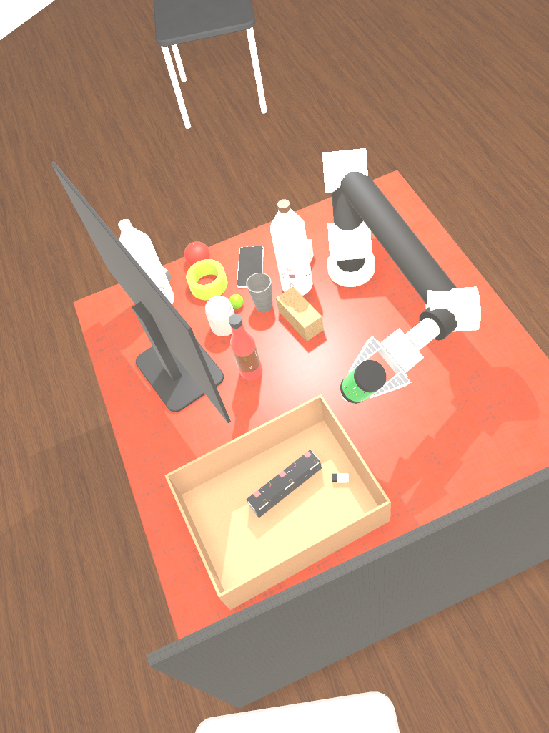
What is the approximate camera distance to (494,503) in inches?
47.10

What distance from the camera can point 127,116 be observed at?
3341 millimetres

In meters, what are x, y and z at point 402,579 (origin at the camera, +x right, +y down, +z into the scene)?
(0.268, 0.447, 1.383)

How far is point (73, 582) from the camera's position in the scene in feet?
6.93

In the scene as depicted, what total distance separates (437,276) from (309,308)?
1.165ft

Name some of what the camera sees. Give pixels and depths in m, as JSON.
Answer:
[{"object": "box", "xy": [299, 313], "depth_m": 1.722}, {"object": "plug", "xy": [340, 477], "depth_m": 1.519}]

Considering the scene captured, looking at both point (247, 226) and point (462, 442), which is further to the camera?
point (247, 226)

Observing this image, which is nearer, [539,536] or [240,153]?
[539,536]

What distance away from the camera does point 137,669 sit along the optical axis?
6.390 feet

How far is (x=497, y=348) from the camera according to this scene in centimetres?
166.1

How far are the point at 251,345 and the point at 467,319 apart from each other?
50.5 cm

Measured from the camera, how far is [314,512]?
1.50m

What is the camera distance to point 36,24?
154.44 inches

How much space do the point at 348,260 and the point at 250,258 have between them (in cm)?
31.0

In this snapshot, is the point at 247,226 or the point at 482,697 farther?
the point at 247,226

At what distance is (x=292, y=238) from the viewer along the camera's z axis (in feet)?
5.37

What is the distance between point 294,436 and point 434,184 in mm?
1654

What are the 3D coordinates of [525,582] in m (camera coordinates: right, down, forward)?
(0.734, 0.632, 1.928)
